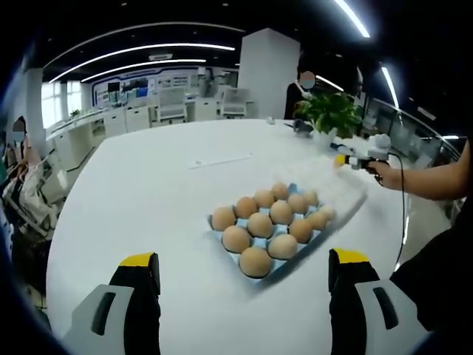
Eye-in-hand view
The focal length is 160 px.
If you stuck a marker halfway between the brown egg at pixel [235, 239] and the potted plant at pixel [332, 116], which side of the marker would the brown egg at pixel [235, 239] be on, right or left?

Left

To widen the gap between the potted plant and the brown egg at pixel [235, 239] by moving only the brown egg at pixel [235, 239], should it be shoved left or right in the image?

Left

If a cord tied at the lens exactly reached the potted plant, would it be too short for the brown egg at pixel [235, 239]?

No

In a top-to-bottom list of what's in the photo, would the potted plant be placed ahead of the brown egg at pixel [235, 239]?

Yes

In a y-up frame laid over the photo, is the y component of the offset vector from the brown egg at pixel [235, 239] toward the potted plant positive or negative?

Positive

